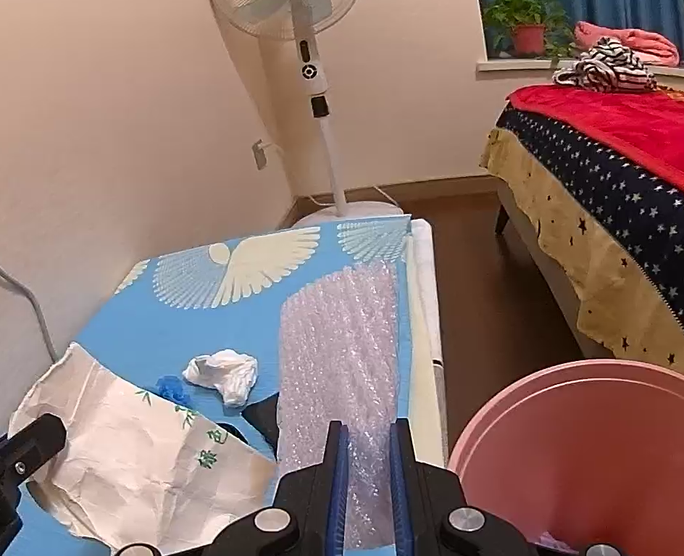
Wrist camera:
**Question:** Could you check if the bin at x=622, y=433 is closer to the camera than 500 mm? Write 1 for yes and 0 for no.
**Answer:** 1

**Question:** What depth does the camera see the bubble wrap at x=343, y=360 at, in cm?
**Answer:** 13.4

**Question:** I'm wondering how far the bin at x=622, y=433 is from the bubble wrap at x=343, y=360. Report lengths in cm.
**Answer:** 32.7

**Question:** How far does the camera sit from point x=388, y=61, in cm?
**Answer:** 142.5

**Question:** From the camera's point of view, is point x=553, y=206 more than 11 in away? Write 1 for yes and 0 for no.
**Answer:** 1

